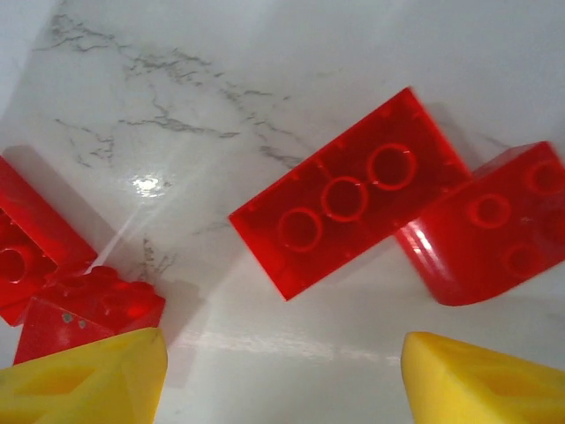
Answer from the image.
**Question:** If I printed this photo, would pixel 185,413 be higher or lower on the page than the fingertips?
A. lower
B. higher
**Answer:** A

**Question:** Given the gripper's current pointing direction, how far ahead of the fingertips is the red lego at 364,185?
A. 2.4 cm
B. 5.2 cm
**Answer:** A

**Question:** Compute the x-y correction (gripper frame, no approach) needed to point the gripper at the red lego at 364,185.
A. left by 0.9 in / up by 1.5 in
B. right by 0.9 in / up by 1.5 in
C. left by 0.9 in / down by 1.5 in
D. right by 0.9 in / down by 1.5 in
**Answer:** B

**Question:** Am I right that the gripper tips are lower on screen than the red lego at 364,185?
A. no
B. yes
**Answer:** B

